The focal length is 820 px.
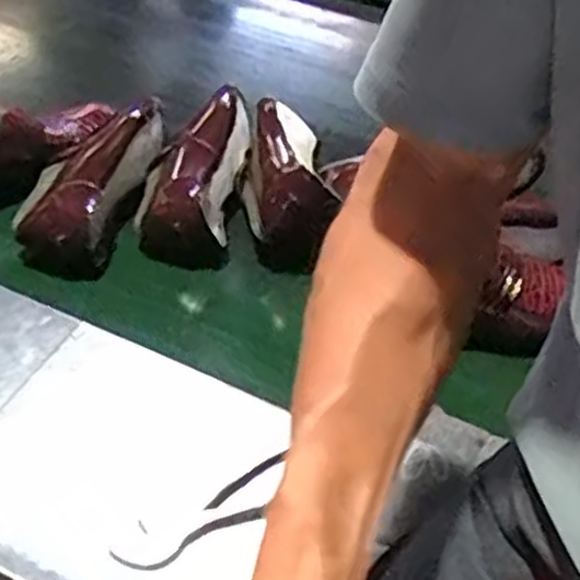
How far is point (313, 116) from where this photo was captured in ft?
3.48

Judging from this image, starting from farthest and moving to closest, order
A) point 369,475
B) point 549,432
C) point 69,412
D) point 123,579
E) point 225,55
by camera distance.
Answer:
1. point 225,55
2. point 69,412
3. point 123,579
4. point 549,432
5. point 369,475

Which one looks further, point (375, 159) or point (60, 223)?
point (60, 223)

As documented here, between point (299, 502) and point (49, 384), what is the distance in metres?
0.42

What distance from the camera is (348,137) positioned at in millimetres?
1056

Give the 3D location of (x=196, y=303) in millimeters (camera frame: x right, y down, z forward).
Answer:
(-96, 14, 842)

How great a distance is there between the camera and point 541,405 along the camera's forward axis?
41.5 cm

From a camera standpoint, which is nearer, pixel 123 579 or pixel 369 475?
pixel 369 475

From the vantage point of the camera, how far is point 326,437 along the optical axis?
1.183 ft

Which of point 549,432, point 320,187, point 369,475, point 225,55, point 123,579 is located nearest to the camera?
point 369,475

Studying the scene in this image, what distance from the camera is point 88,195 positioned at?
846 millimetres

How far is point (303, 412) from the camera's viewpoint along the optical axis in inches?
14.78

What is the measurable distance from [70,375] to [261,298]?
214 mm

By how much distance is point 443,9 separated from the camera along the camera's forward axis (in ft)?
1.10

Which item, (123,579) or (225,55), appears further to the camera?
(225,55)

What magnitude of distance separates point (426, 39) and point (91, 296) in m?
0.58

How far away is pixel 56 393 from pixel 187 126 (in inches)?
14.30

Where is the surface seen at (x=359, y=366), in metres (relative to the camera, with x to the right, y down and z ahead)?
(0.032, 0.035, 0.378)

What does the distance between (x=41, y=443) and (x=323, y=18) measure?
86.8 cm

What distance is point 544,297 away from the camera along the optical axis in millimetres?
765

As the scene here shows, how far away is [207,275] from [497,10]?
57.0 cm

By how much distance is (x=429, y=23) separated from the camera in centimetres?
34.0

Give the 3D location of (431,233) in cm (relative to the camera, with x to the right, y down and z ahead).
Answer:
(7.1, -2.8, 40.7)
